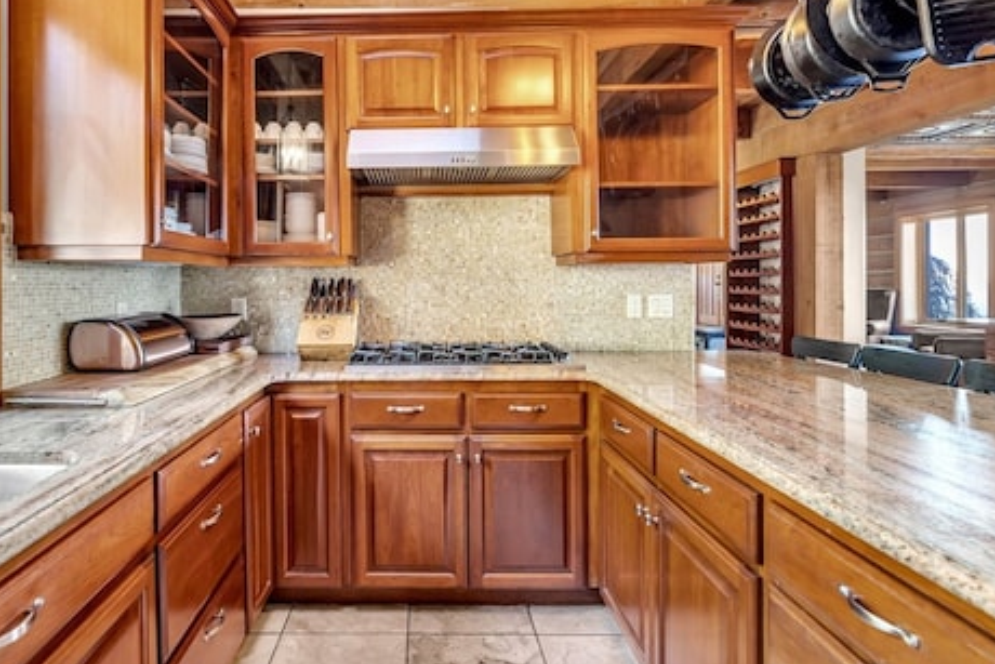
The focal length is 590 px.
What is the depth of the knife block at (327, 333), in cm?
259.4
